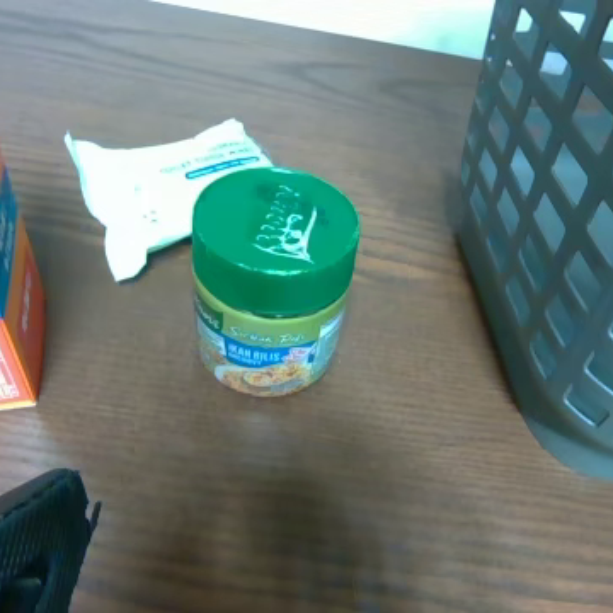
Loading items starting from the right side of the image, is the white packet @ x=142, y=184 loaded after or before the green-lidded jar?
Answer: after
Suppose a robot drags the white packet @ x=142, y=184 a little to the left. Relative to the image, is that toward the centre or away from the centre?
Answer: away from the centre
